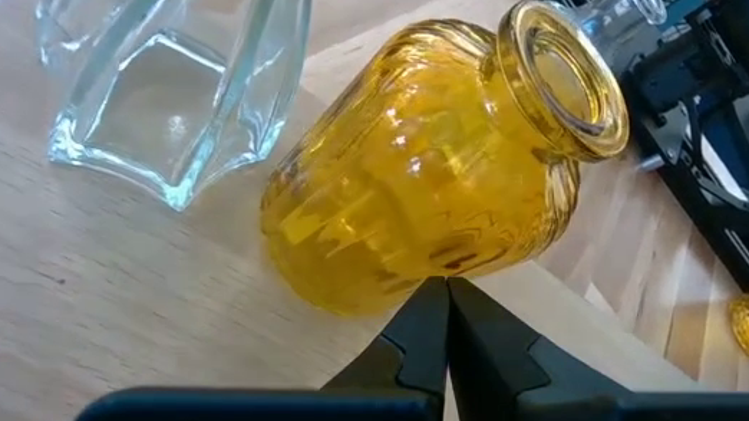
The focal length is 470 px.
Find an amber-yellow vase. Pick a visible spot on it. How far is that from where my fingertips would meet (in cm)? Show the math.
Where the fingertips would meet: at (452, 297), depth ≈ 11.0 cm
Amber-yellow vase: at (422, 197), depth ≈ 10.9 cm
Forward = object depth - fingertip depth = 10.9 - 11.0 = -0.1 cm
Right of the fingertips ≈ -0.7 cm
Down from the fingertips ≈ -2.3 cm
Straight-line distance = sqrt(forward^2 + right^2 + down^2) = sqrt((-0.1)^2 + (-0.7)^2 + (-2.3)^2) = 2.4 cm
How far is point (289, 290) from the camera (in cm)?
14.5
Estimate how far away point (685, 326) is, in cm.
38.3
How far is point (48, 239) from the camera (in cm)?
11.3
